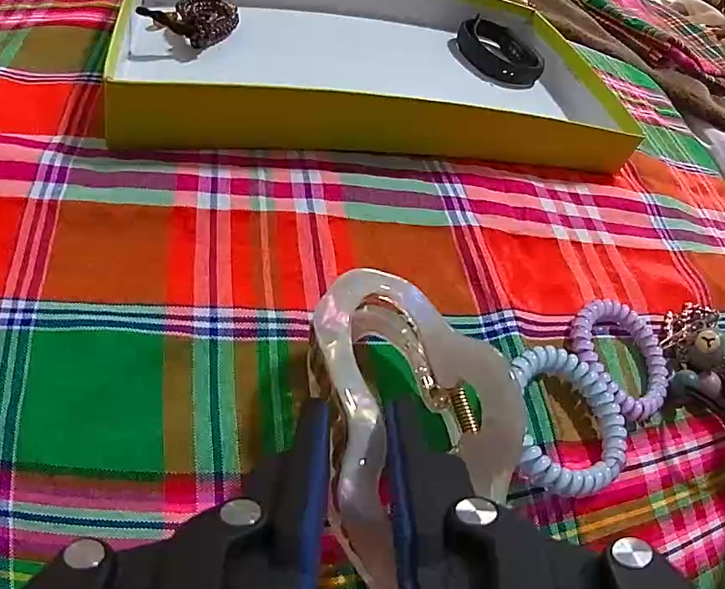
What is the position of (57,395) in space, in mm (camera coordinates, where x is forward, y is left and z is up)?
(126, 87, -29)

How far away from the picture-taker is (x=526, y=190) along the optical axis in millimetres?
238

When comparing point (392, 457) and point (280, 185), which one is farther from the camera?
point (280, 185)

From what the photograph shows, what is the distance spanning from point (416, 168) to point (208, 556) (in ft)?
0.614

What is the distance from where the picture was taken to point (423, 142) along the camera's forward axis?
221 millimetres

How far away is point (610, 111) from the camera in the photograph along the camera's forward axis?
0.906 feet

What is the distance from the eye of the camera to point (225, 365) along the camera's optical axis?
0.148 metres

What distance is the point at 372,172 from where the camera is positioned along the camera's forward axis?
21.2 centimetres

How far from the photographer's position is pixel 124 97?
164 millimetres

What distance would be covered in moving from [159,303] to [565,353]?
0.137m

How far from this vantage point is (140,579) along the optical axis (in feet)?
0.217

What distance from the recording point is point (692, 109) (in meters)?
0.522

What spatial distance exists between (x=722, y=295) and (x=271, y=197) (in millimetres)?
247

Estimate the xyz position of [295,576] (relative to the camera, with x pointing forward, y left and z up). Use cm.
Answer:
(6.9, 1.0, -4.3)

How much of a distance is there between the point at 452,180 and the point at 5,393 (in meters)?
0.194

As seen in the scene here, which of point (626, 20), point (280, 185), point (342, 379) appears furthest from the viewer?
point (626, 20)

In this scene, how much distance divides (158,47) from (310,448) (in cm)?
22.6

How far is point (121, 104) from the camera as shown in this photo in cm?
16.6

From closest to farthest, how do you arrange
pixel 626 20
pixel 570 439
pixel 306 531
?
pixel 306 531, pixel 570 439, pixel 626 20

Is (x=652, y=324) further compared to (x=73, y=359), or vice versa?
(x=652, y=324)

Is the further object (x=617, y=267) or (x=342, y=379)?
(x=617, y=267)

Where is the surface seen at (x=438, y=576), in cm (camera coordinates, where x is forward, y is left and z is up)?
(7.0, -1.2, -4.3)

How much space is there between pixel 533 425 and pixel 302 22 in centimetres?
25.6
